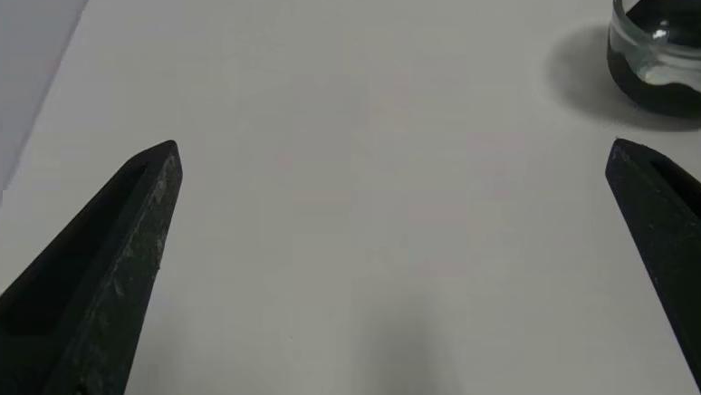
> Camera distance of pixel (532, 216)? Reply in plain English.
It's 264mm away.
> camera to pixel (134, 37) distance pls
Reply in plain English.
Depth: 428mm.
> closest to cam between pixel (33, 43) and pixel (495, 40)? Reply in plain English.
Going with pixel (495, 40).
